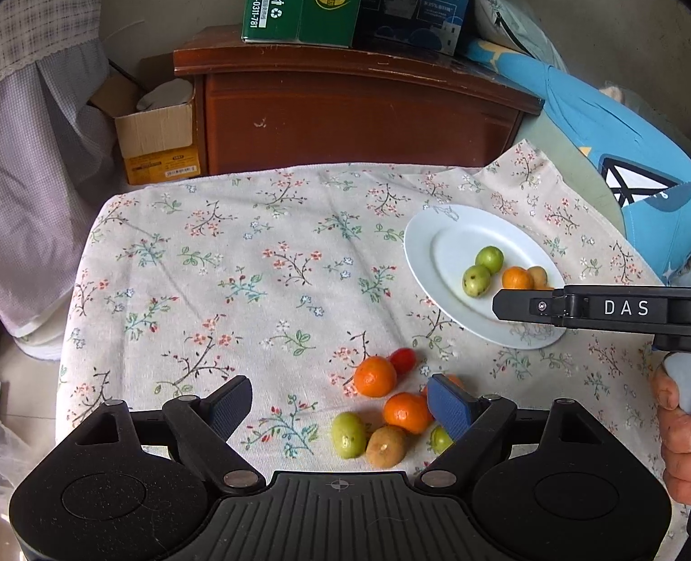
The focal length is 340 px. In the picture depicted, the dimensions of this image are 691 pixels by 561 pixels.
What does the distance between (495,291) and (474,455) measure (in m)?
0.290

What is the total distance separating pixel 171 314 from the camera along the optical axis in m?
0.249

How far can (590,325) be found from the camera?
12.4 centimetres

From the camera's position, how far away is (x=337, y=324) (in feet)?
0.896

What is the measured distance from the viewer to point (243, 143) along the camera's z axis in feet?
1.200

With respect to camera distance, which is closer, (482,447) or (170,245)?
(482,447)

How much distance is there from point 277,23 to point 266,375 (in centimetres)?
33.2

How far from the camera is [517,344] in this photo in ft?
0.893

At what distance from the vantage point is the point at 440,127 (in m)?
0.421

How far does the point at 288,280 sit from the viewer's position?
0.968 feet

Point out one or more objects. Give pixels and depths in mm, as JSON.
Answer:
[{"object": "green fruit", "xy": [348, 435], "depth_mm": 192}, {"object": "brown wooden cabinet", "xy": [349, 113], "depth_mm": 376}, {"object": "cardboard box", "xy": [157, 136], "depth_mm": 424}, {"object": "red tomato", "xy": [402, 360], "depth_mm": 244}, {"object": "kiwi", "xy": [386, 446], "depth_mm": 186}]

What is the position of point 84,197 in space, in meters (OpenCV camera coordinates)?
(-0.403, -0.135, 0.399)

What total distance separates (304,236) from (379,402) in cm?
18.1

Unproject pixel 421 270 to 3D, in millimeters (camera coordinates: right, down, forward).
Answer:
(72, -10, 315)

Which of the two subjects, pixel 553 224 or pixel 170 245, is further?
pixel 553 224

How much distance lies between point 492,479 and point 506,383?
0.235 meters

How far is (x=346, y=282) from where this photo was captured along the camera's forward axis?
0.991 ft

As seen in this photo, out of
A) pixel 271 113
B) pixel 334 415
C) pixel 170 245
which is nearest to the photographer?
pixel 334 415
